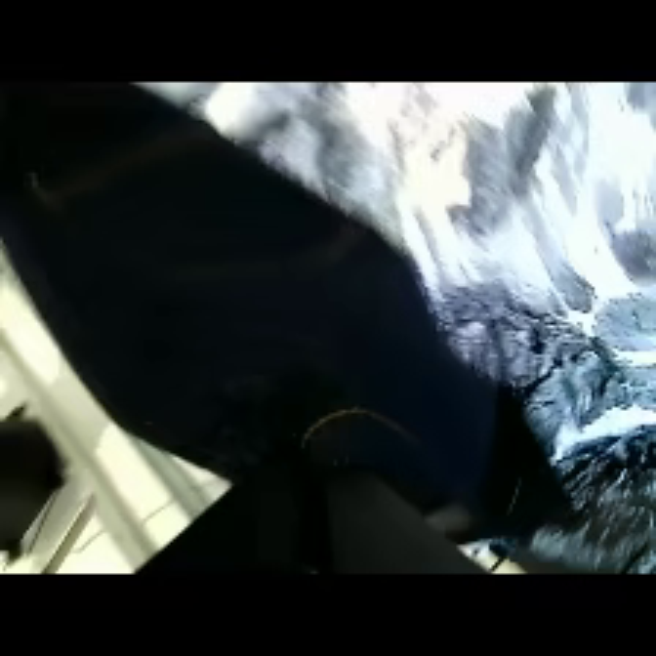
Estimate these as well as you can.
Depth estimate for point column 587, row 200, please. 0.400 m
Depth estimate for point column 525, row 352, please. 0.416 m
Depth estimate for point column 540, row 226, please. 0.414 m
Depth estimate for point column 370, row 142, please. 0.482 m
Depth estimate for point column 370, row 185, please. 0.481 m
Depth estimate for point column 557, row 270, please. 0.408 m
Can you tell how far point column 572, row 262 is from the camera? 0.403 m
